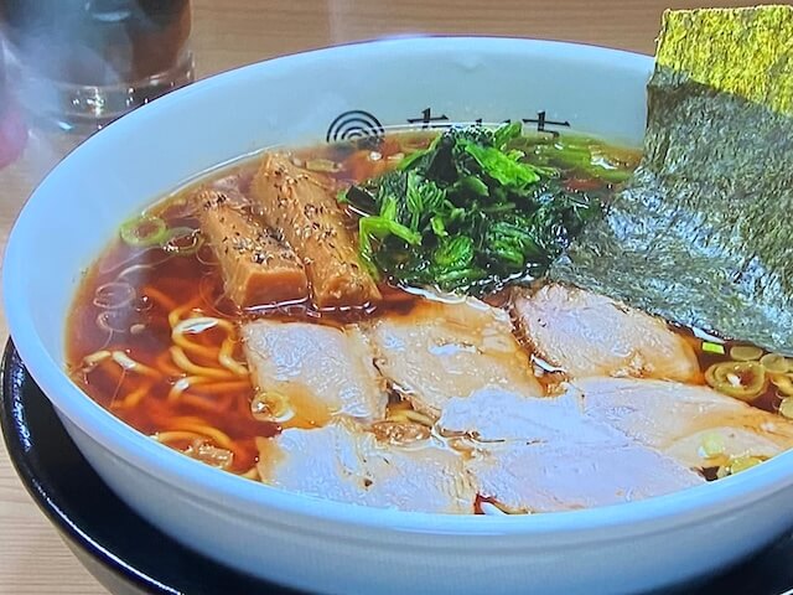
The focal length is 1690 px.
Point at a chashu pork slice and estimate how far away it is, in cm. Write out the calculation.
Position in the image: (554, 454)
Endpoints: (438, 424), (703, 481)
Size in pixels = sqrt((703 - 438)^2 + (481 - 424)^2) = 271 px
Actual size ≈ 6.0 cm
Depth = focal length * actual size / size in pixels = 1690 * 6.0 / 271 = 37.4 cm
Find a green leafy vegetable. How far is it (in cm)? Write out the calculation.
Position in the image: (467, 212)
Endpoints: (361, 224), (604, 190)
Size in pixels = sqrt((604 - 361)^2 + (224 - 190)^2) = 245 px
Actual size ≈ 6.7 cm
Depth = focal length * actual size / size in pixels = 1690 * 6.7 / 245 = 46.2 cm
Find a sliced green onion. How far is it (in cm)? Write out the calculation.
Position in the image: (737, 379)
Endpoints: (705, 374), (766, 383)
Size in pixels = sqrt((766 - 705)^2 + (383 - 374)^2) = 62 px
Actual size ≈ 1.5 cm
Depth = focal length * actual size / size in pixels = 1690 * 1.5 / 62 = 40.9 cm
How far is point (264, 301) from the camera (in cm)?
42.8
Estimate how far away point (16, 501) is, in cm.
41.5
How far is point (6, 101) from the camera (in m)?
0.560
